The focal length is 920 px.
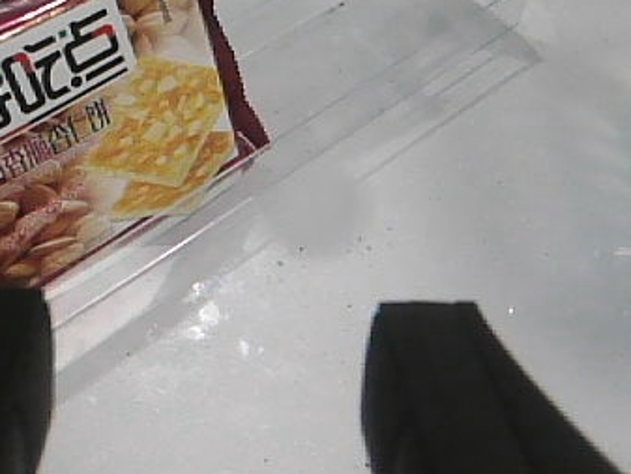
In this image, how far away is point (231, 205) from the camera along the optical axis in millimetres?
432

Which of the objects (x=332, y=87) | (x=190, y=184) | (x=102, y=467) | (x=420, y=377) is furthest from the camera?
(x=332, y=87)

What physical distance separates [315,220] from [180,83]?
97mm

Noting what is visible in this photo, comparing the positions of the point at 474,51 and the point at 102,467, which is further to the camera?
the point at 474,51

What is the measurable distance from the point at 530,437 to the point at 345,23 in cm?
43.3

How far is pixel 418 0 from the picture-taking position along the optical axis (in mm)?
515

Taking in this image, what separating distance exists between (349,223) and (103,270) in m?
0.11

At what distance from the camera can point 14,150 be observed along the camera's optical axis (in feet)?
1.10

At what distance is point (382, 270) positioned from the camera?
416 mm

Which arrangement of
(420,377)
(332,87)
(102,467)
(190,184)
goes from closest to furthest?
(420,377) → (102,467) → (190,184) → (332,87)

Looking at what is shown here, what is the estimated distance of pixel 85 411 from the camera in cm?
37.4

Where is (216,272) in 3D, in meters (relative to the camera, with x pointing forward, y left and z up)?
(0.412, 0.044, -0.016)

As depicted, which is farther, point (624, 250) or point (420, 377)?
point (624, 250)

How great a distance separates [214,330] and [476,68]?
0.665 ft

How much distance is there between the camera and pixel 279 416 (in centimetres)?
37.6

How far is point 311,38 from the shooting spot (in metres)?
0.50

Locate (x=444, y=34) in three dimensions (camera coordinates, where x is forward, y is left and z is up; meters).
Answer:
(0.500, -0.070, 0.110)

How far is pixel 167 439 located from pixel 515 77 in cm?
25.7

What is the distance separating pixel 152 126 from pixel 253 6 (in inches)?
6.41

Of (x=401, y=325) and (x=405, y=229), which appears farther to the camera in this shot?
(x=405, y=229)

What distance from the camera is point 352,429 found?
0.38 metres

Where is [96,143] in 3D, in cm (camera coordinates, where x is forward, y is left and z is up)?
(35.9, 8.7, 3.7)

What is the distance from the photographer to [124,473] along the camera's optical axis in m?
0.36
